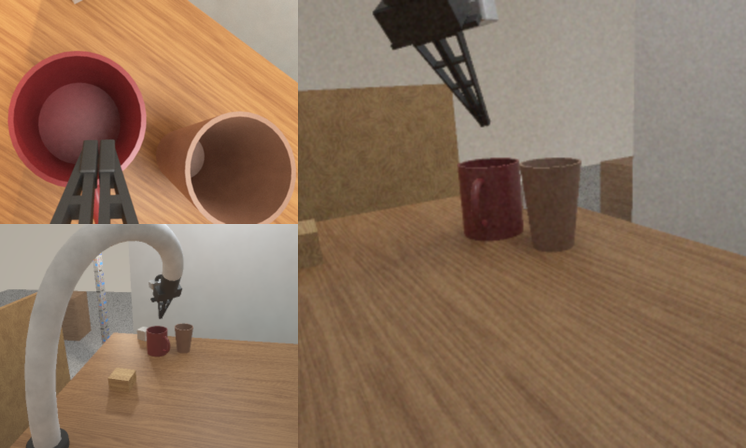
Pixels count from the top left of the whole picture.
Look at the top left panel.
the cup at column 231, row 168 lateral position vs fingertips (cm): 10 to the right
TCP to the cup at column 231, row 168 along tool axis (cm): 7
